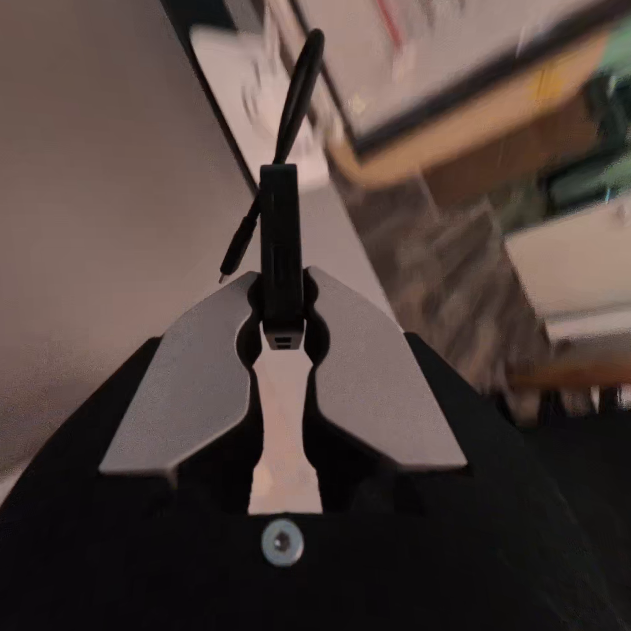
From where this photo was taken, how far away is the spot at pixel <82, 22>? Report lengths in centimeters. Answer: approximately 31.8 centimeters
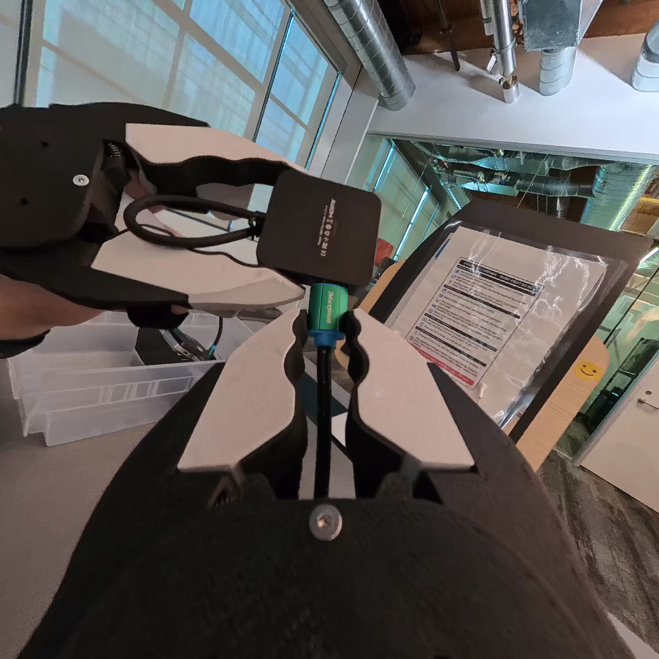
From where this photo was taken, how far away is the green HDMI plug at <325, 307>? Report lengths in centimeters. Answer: approximately 13.5 centimeters
